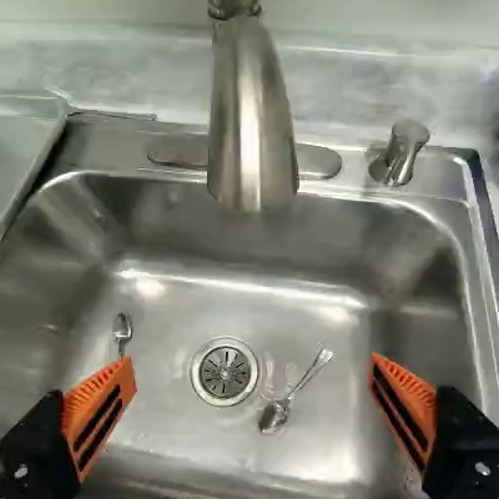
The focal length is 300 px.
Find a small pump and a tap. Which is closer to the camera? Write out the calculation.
Small pump: at (403, 155), depth ~ 34.1 cm
Tap: at (252, 119), depth ~ 14.7 cm
Depths: 14.7 < 34.1
Answer: tap
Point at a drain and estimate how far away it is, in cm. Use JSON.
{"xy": [223, 371], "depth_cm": 50.9}
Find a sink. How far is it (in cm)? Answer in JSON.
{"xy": [250, 477], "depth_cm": 43.8}
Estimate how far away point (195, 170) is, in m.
0.392
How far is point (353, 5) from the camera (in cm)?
32.0
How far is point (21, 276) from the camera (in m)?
0.375
